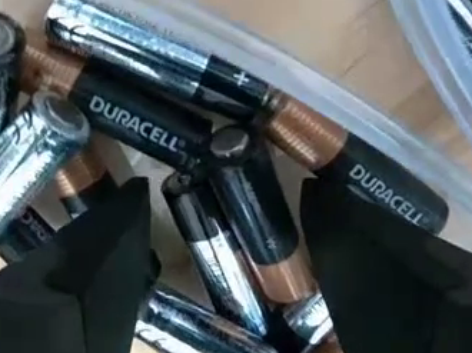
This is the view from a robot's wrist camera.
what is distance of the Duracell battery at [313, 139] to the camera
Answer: Around 9.7 centimetres.
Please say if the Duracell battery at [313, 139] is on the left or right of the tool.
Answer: Right.
